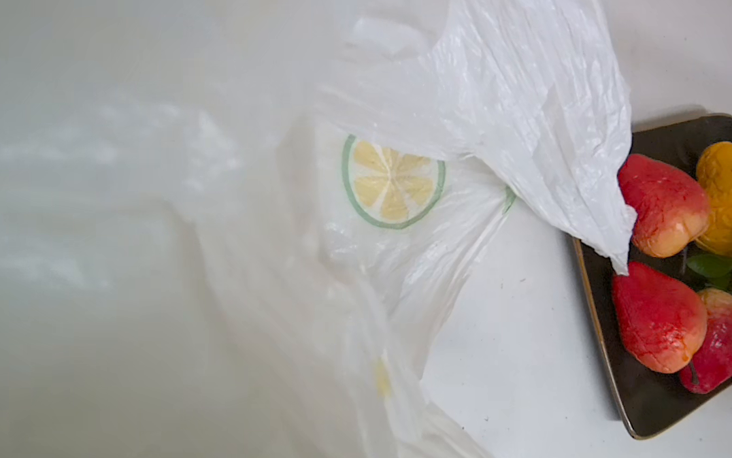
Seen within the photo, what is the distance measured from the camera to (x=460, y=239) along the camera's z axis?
11.17 inches

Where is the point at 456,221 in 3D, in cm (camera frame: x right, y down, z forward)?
(5.7, -0.4, 28.3)

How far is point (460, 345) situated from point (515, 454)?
80mm

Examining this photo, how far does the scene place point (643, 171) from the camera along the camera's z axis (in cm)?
32.8

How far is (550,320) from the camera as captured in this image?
302mm

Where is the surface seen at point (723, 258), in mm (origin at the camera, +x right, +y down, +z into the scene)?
(291, 22, 338)

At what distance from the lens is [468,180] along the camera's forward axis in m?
0.287

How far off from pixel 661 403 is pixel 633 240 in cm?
11.7

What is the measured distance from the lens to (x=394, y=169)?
27.3cm

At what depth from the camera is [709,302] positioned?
12.58 inches

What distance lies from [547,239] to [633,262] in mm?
76

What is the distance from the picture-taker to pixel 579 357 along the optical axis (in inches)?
11.97

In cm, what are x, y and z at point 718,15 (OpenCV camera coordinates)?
(32.9, -18.6, 41.5)

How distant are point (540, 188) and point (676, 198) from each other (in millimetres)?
122

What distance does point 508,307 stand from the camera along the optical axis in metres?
0.294

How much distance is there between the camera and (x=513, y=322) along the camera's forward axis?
294mm
